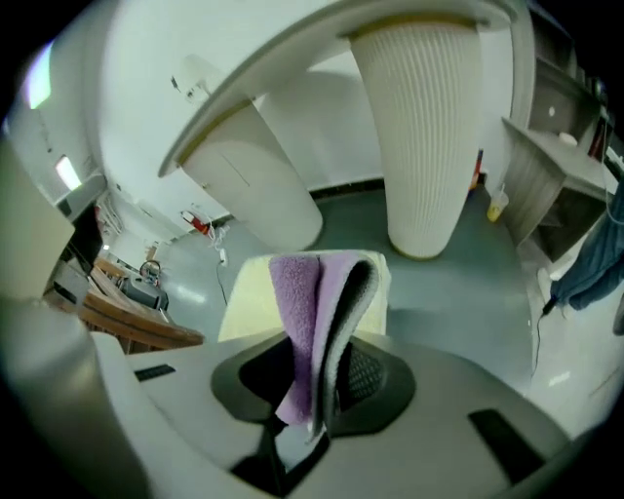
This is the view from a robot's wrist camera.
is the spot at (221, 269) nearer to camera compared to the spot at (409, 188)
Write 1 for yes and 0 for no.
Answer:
0
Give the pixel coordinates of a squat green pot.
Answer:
No squat green pot visible.
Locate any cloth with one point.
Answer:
(309, 313)
